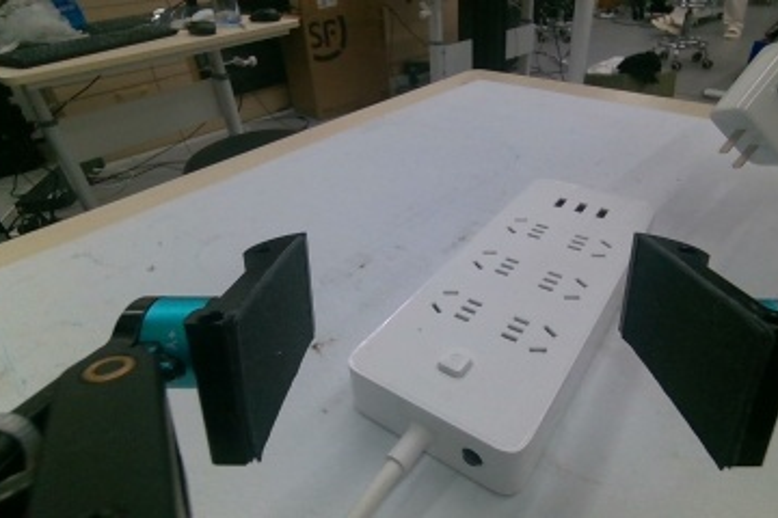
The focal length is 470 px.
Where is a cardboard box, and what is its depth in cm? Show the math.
Pixel: (336, 50)
Edges: (286, 61), (386, 54)
Span in the image = sqrt((386 - 286)^2 + (61 - 54)^2) = 100 px
Real span: about 57.6 cm
Depth = focal length * real span / span in the image = 470 * 57.6 / 100 = 270.7 cm
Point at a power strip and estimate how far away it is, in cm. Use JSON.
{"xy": [467, 367], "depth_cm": 20.0}
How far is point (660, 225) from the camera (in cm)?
34.2
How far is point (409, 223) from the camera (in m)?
0.360
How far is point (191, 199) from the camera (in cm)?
41.1
